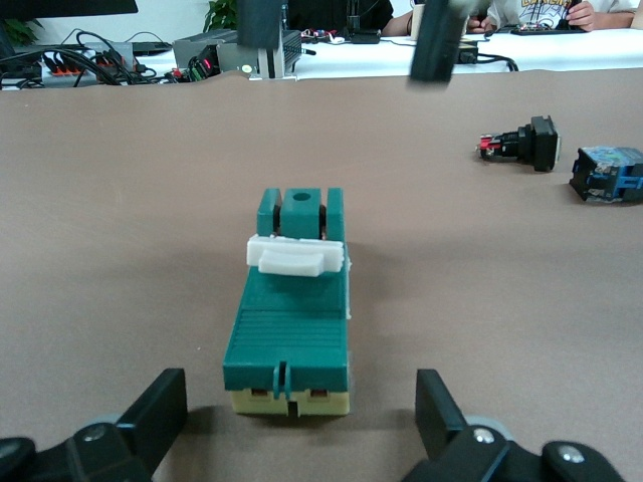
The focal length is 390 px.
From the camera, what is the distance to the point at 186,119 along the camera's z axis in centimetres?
47.9

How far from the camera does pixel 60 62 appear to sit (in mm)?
695

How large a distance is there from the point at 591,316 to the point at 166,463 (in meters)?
0.20

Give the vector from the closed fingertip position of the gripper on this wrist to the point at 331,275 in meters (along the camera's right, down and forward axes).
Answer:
(0.013, -0.049, 0.002)

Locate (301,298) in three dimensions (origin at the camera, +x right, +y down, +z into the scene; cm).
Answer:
(-0.9, 2.1, 15.6)

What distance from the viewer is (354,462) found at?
0.429 ft

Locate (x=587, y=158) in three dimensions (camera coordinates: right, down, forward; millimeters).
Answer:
(193, -64, 284)

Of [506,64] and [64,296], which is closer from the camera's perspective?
[64,296]

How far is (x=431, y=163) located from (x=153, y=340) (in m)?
0.27

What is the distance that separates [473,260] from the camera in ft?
0.74

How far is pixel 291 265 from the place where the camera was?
14.3 cm

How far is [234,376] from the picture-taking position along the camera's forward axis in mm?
133

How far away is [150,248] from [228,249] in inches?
1.99

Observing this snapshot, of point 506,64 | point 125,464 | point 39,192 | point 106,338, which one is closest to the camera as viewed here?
point 125,464

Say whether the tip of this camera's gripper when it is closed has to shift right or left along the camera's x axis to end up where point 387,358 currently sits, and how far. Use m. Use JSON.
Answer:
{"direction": "right", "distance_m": 0.037}

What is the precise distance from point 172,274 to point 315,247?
4.31 inches

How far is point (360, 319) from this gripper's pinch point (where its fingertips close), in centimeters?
4.5

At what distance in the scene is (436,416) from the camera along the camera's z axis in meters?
0.12

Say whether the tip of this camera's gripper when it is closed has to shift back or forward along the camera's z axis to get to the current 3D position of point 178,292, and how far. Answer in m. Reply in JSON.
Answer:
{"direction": "forward", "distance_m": 0.044}

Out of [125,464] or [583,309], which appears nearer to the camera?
[125,464]

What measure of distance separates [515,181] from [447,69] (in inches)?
6.38

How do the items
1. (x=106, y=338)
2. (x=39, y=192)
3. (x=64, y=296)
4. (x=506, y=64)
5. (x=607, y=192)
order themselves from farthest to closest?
(x=506, y=64)
(x=39, y=192)
(x=607, y=192)
(x=64, y=296)
(x=106, y=338)

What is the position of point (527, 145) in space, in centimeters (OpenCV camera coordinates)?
(17.5, -8.7, 33.4)

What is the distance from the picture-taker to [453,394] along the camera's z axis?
0.15m

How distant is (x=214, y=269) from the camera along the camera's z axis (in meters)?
0.23

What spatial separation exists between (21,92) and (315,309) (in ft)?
2.47

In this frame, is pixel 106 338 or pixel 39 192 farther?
pixel 39 192
